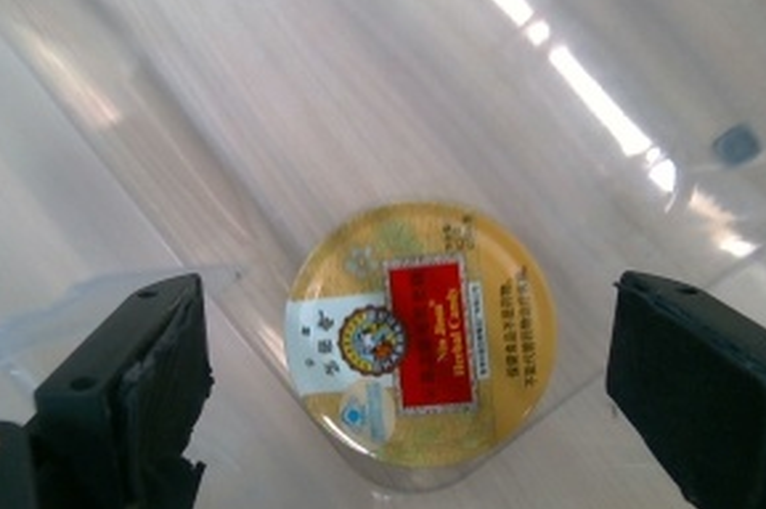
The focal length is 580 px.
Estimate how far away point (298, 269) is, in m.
0.175
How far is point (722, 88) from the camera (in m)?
0.164
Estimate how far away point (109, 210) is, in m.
0.179
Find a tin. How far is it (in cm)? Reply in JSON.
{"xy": [422, 332], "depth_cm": 14.6}
